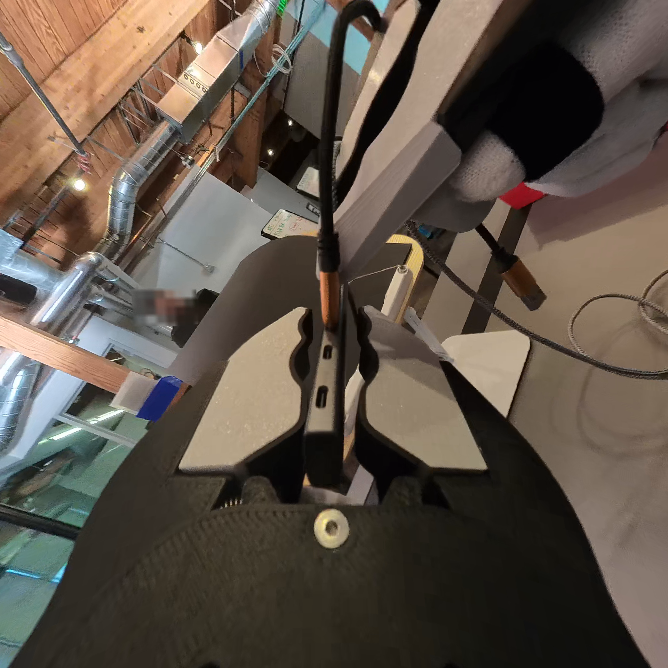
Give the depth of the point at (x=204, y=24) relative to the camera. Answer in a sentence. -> From where the picture was taken, the point at (x=204, y=24) is about 3465 mm away.
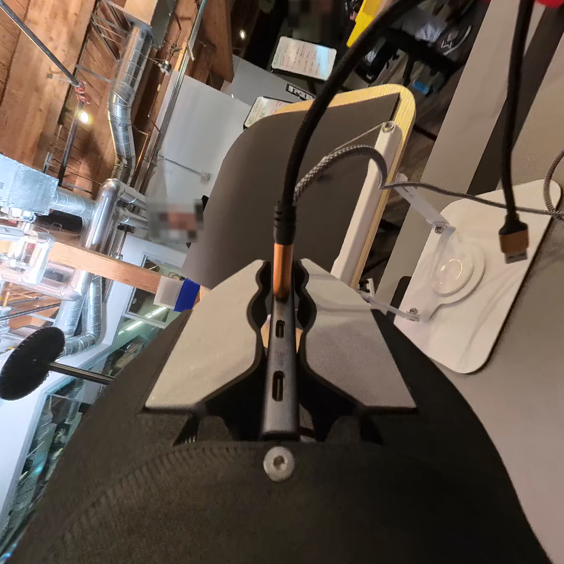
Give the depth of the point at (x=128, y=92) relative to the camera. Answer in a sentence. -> From where the picture was taken, the point at (x=128, y=92) is about 2669 mm away.
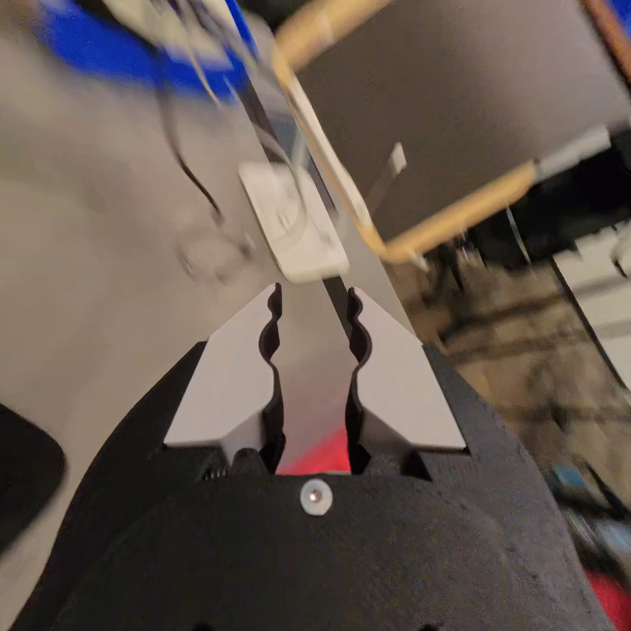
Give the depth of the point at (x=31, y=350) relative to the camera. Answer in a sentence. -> From where the picture was taken, the point at (x=31, y=350) is about 281 mm away.
